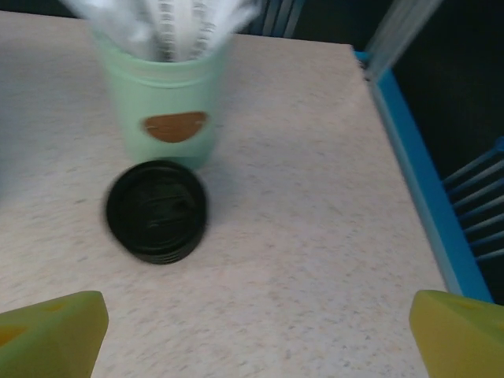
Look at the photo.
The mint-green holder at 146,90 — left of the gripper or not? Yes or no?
Yes
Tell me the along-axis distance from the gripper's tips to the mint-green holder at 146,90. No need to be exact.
17 cm
